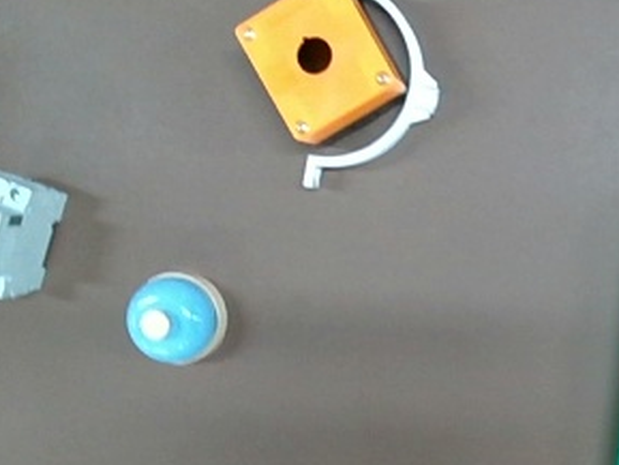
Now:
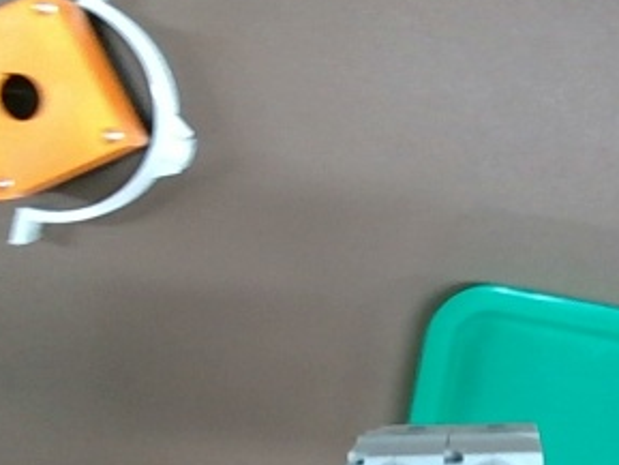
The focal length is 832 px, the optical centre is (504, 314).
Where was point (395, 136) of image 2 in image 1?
[606, 68]
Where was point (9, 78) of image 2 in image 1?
[306, 41]
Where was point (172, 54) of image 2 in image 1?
[418, 22]
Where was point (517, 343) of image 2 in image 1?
out of view
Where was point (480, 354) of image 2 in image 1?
out of view
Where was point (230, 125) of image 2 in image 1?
[467, 75]
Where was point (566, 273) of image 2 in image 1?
out of view
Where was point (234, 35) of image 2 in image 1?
out of view
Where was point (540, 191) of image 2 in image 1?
out of view
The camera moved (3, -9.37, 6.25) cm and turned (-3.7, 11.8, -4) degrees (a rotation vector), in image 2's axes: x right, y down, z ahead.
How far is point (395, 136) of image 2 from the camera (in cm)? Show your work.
Match in image 1: (606, 68)
Lens distortion: small
Corrected for the turn = (606, 68) rotated by (3.7, -11.8, 4) degrees = (453, 12)
Disparity in y = 12 − 136 = -124 px
Pixels from centre = 12 − 314 = -302 px
Depth = (focal length × move down − pixels from centre × move ahead) / disparity = (832 × (-9.37) − (-302) × 6.25) / (-124) = (-7795.84 − (-1887.5)) / (-124) = -5908.34 / (-124) = 47.6 cm
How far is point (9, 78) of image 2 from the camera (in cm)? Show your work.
Match in image 1: (306, 41)
Lens distortion: small
Corrected for the turn = (306, 41) rotated by (3.7, -11.8, 4) degrees = (129, -64)
Disparity in y = -64 − 78 = -142 px
Pixels from centre = -64 − 314 = -378 px
Depth = (focal length × move down − pixels from centre × move ahead) / disparity = (832 × (-9.37) − (-378) × 6.25) / (-142) = (-7795.84 − (-2362.5)) / (-142) = -5433.34 / (-142) = 38.3 cm
